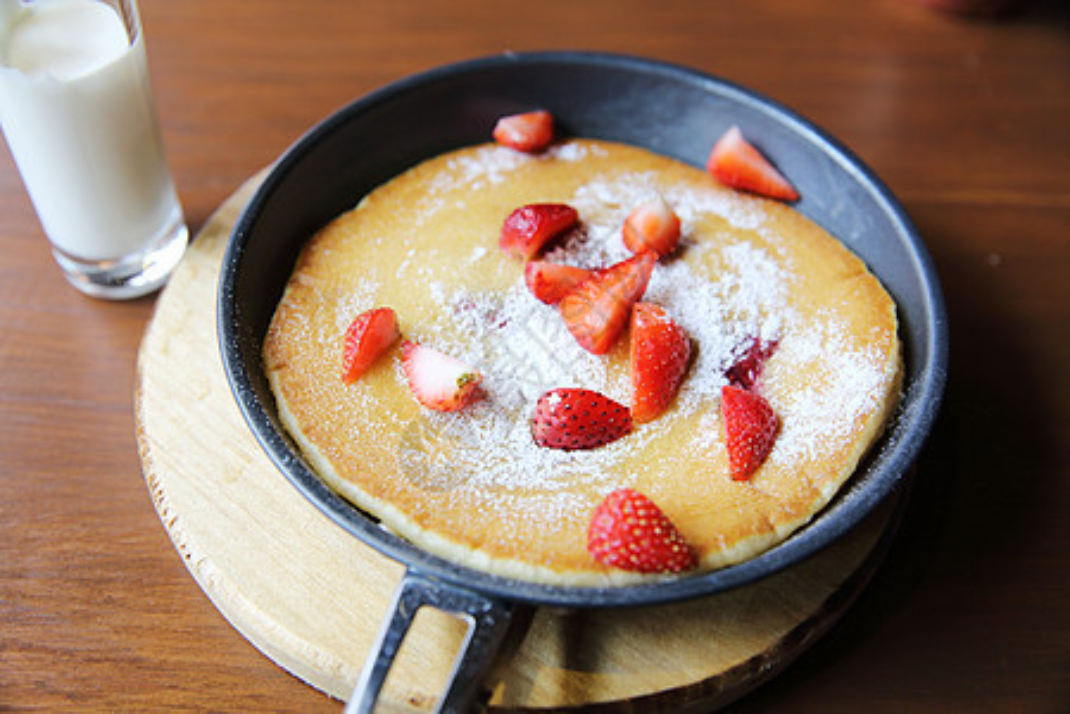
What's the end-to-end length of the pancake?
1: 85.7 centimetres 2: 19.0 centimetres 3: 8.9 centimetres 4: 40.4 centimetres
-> 2
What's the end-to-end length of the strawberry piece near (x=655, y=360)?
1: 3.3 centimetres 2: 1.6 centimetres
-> 1
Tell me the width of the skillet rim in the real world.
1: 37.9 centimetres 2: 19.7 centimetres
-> 2
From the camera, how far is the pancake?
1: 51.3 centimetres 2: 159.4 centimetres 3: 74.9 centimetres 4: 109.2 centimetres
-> 1
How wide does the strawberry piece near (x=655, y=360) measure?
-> 1.6 centimetres.
